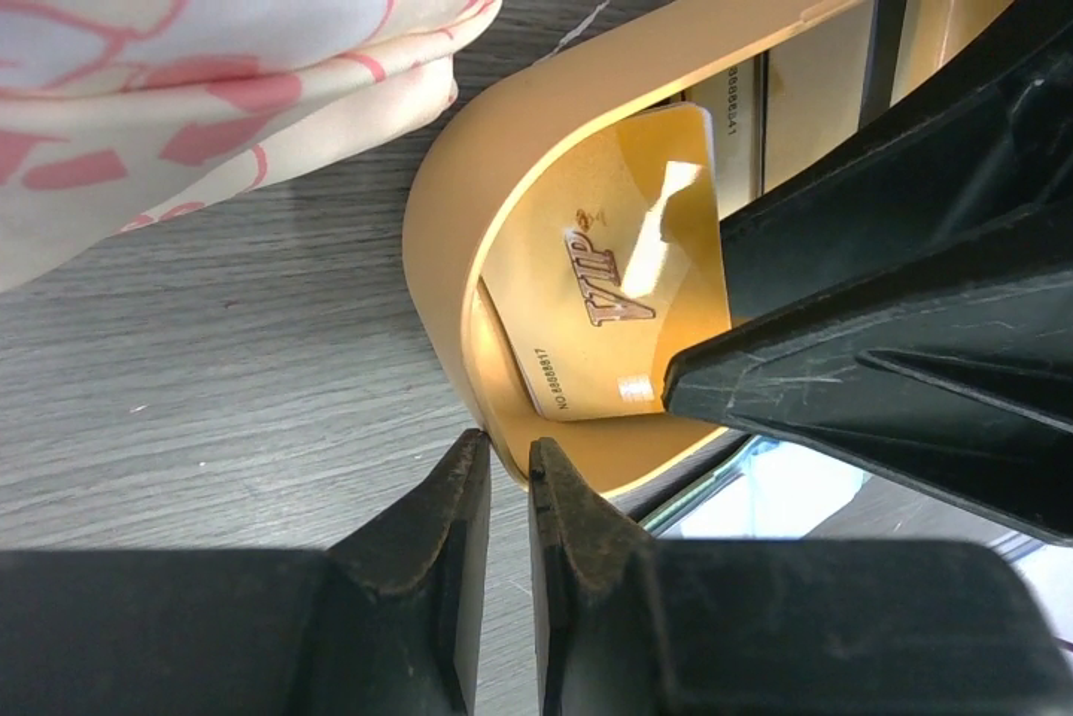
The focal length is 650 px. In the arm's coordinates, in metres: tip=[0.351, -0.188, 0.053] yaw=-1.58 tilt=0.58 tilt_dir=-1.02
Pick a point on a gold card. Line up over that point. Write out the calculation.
Gold card: pixel (616, 299)
Spot straight below the gripper: (442, 364)
Offset right in the image ~ 0.036 m
Offset up in the image ~ 0.023 m
Image right, in the arm's axes = (cos(yaw), sin(yaw)) = (cos(-1.58), sin(-1.58)) = (-0.009, -1.000)
Image up, in the arm's axes = (-sin(yaw), cos(yaw)) = (1.000, -0.009)
Move = offset right * image right + offset up * image up = 0.036 * (-0.009, -1.000) + 0.023 * (1.000, -0.009) = (0.023, -0.036) m
Target = tip + move = (0.351, -0.188) + (0.023, -0.036) = (0.374, -0.224) m
Length of the move = sqrt(0.023**2 + (-0.036)**2) = 0.043 m
Lined up already (within 0.02 m)? 0.043 >= 0.02, so no
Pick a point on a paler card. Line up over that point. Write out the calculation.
Paler card: pixel (798, 105)
Spot straight below the gripper: (442, 364)
Offset right in the image ~ 0.100 m
Offset up in the image ~ 0.061 m
Image right, in the arm's axes = (cos(yaw), sin(yaw)) = (cos(-1.58), sin(-1.58)) = (-0.009, -1.000)
Image up, in the arm's axes = (-sin(yaw), cos(yaw)) = (1.000, -0.009)
Move = offset right * image right + offset up * image up = 0.100 * (-0.009, -1.000) + 0.061 * (1.000, -0.009) = (0.060, -0.101) m
Target = tip + move = (0.351, -0.188) + (0.060, -0.101) = (0.411, -0.289) m
Length of the move = sqrt(0.060**2 + (-0.101)**2) = 0.117 m
Lined up already (within 0.02 m)? 0.117 >= 0.02, so no
